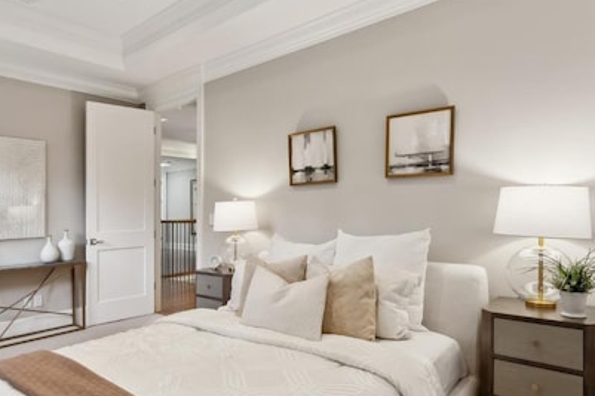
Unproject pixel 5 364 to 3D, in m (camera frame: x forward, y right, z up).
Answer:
(1.65, -1.26, -0.71)

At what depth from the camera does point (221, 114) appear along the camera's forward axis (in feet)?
13.4

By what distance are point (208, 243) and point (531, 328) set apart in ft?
9.30

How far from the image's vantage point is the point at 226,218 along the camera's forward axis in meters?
3.47

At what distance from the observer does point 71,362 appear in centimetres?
164

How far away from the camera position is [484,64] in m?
2.78

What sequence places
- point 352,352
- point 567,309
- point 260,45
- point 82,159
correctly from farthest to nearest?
point 82,159
point 260,45
point 567,309
point 352,352

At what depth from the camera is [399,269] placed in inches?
99.4

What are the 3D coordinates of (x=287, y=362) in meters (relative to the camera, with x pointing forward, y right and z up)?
(1.76, -0.05, -0.69)

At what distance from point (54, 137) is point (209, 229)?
6.20 feet

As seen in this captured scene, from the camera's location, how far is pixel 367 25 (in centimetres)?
323

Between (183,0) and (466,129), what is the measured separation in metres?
2.32

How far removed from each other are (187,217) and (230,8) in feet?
27.3

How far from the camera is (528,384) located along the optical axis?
214 cm

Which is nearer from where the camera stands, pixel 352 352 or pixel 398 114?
pixel 352 352

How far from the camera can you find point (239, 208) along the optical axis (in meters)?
3.51

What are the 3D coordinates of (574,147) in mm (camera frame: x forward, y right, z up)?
(2512, 1436, 255)

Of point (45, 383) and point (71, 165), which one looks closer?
point (45, 383)

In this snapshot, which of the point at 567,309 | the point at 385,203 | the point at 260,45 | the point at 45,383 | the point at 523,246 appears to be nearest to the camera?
the point at 45,383

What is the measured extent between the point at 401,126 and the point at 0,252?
3706 millimetres

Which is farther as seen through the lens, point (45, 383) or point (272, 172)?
point (272, 172)

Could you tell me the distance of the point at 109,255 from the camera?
4333mm

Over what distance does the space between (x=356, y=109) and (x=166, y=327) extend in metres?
2.04
